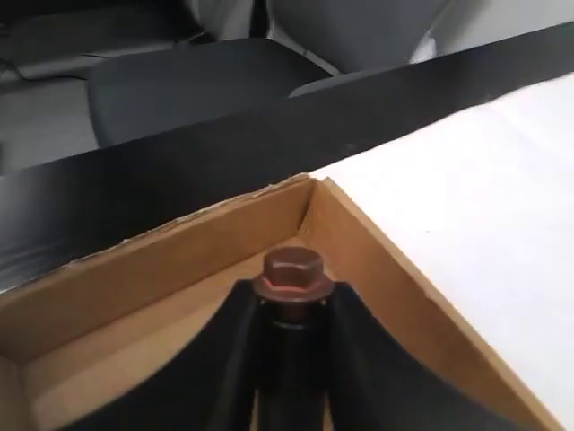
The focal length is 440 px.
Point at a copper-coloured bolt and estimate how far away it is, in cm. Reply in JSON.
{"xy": [293, 278], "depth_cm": 10.3}
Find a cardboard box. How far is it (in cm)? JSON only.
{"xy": [88, 329], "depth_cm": 17.9}
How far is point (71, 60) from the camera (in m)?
1.509
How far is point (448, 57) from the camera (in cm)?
38.6
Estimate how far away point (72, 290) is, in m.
0.162
